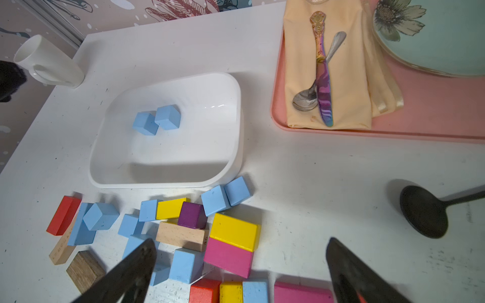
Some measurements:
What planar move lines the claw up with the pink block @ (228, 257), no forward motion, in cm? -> Left by 1.7cm; down by 11.7cm
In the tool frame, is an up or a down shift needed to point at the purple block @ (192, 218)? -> Down
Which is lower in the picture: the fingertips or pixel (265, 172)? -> The fingertips
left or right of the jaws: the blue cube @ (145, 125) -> Left
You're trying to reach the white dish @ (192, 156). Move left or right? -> Left
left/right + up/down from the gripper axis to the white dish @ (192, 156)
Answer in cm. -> Left by 8.5cm; down by 5.1cm
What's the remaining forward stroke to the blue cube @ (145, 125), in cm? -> About 23.1cm
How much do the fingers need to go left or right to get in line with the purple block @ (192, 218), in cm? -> Left by 6.5cm
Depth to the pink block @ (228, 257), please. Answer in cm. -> About 21.1cm
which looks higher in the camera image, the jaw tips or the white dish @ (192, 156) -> The white dish @ (192, 156)
